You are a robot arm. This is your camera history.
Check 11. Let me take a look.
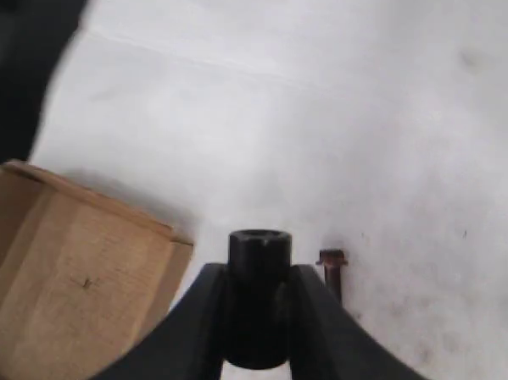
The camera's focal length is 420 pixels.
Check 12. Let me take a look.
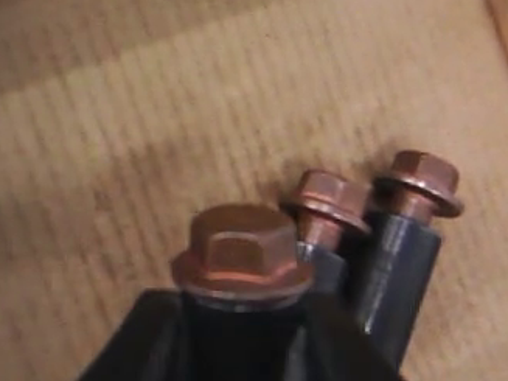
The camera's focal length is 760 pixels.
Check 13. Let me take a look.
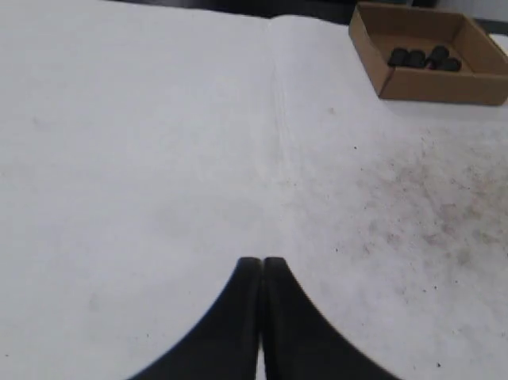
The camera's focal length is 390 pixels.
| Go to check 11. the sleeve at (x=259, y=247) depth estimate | 4.1 inches |
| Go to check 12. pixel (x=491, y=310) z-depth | 7.5 inches |
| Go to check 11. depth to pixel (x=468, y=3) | 12.7 inches |
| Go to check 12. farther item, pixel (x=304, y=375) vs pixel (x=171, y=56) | pixel (x=171, y=56) |
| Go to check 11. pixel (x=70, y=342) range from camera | 12.9 inches |
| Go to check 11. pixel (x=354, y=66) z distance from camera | 13.1 inches |
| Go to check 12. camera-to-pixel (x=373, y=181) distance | 6.6 inches |
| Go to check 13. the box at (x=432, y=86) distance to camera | 16.5 inches |
